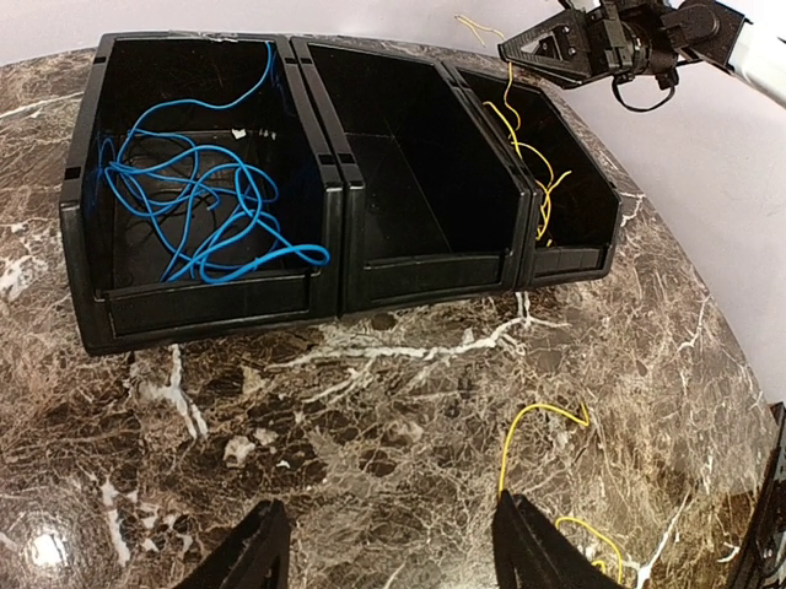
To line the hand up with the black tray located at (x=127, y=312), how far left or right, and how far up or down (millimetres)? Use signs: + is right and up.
-110, 18
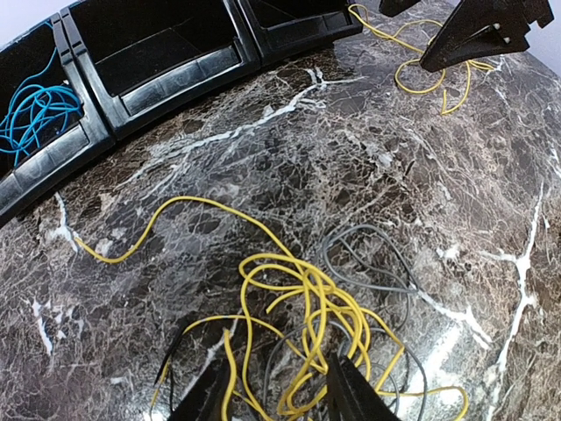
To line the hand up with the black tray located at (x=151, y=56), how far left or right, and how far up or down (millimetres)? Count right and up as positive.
-129, 125
